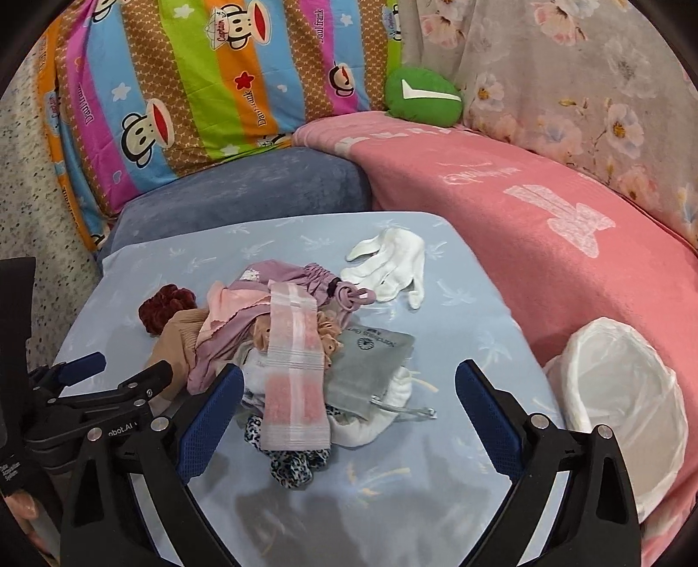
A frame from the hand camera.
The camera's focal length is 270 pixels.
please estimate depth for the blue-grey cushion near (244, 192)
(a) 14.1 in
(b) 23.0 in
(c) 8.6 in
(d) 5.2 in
(b) 23.0 in
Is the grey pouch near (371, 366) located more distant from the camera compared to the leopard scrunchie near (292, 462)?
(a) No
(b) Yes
(b) Yes
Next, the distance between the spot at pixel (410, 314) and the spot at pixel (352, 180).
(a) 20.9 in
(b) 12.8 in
(a) 20.9 in
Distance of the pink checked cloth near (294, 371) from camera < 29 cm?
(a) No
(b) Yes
(b) Yes
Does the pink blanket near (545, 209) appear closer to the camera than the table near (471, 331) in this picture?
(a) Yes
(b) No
(b) No
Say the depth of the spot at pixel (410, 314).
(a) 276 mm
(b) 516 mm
(a) 276 mm
